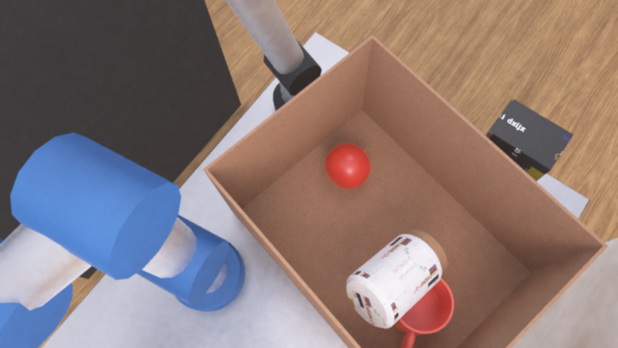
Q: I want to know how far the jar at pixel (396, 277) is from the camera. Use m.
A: Roughly 0.61m from the viewpoint.
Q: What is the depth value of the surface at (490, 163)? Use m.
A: It's about 0.65m away.
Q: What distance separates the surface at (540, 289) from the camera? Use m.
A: Around 0.64m.
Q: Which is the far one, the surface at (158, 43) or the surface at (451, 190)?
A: The surface at (158, 43) is further away.
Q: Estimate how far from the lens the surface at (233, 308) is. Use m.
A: That's 0.78m.
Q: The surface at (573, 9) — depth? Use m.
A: I'd estimate 1.79m.
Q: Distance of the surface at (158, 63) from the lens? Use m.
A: The surface at (158, 63) sits about 1.19m away.
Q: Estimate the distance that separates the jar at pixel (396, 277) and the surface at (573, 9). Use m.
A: Looks like 1.63m.
